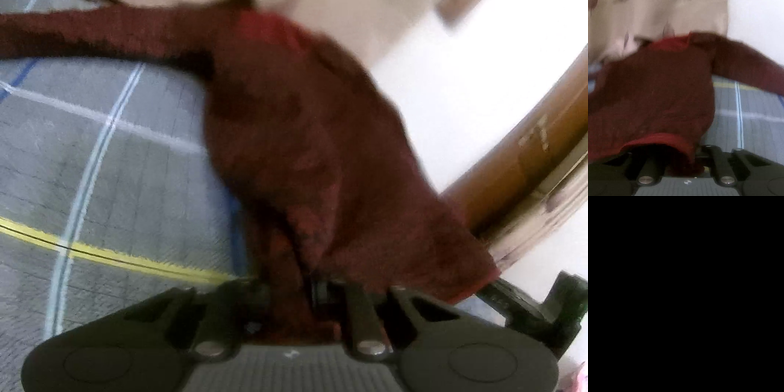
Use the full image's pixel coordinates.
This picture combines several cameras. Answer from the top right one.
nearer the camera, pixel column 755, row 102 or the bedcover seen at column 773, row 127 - The bedcover seen at column 773, row 127.
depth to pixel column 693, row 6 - 45 cm.
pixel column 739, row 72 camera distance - 32 cm.
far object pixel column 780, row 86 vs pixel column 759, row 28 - Pixel column 759, row 28.
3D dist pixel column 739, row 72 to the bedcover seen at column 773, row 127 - 17 cm.
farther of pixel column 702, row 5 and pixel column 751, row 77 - Pixel column 702, row 5.
